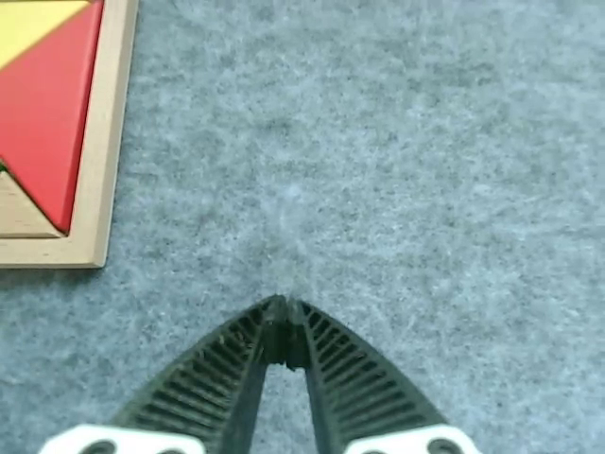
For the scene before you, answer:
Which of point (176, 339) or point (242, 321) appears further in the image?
point (176, 339)

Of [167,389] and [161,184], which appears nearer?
[167,389]

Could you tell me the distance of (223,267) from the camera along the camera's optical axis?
15.1 cm

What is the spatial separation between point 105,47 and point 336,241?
11.7 cm

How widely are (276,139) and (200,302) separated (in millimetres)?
66

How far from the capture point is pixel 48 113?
158 millimetres

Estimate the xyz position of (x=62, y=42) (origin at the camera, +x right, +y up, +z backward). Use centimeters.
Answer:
(-9.8, 7.3, -16.6)

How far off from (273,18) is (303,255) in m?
0.101

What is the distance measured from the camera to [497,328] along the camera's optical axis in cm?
14.4

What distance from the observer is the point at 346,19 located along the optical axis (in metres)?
0.176

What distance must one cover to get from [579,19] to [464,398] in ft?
0.517

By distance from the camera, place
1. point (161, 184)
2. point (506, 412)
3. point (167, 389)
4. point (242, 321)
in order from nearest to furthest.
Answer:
1. point (167, 389)
2. point (242, 321)
3. point (506, 412)
4. point (161, 184)

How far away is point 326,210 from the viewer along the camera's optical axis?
0.509ft

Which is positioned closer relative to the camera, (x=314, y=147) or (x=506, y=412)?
(x=506, y=412)

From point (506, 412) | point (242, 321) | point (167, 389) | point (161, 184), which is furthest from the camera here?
point (161, 184)

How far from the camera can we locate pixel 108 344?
5.69 inches

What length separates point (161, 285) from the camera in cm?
15.0

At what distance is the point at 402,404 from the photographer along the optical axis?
0.281 ft

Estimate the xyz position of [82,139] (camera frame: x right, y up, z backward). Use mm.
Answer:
(-85, 33, -158)

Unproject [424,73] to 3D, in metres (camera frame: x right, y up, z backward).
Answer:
(0.044, 0.061, -0.169)

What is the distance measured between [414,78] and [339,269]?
0.268ft

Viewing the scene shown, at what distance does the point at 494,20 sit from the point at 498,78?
1.06 inches

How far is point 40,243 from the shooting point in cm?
14.6
